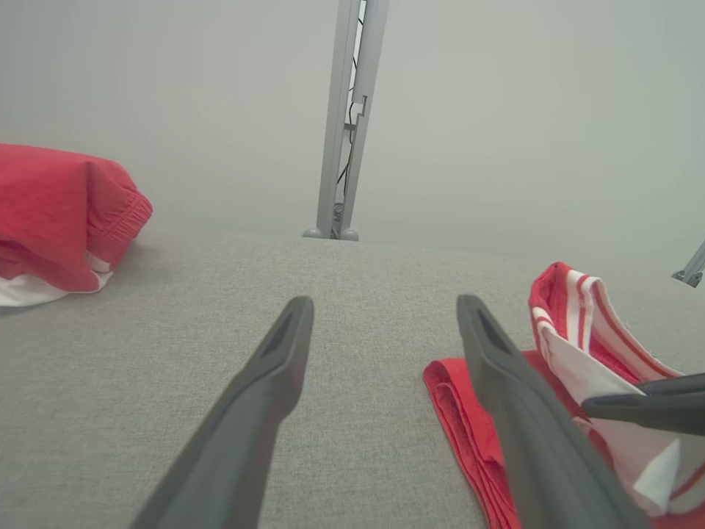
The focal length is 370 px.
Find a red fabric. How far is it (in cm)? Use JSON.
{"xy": [37, 206], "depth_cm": 22.8}
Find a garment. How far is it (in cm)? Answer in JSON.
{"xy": [700, 480], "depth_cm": 16.5}
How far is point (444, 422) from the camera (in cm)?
24.3
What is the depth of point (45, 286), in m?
0.263
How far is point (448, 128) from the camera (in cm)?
69.0
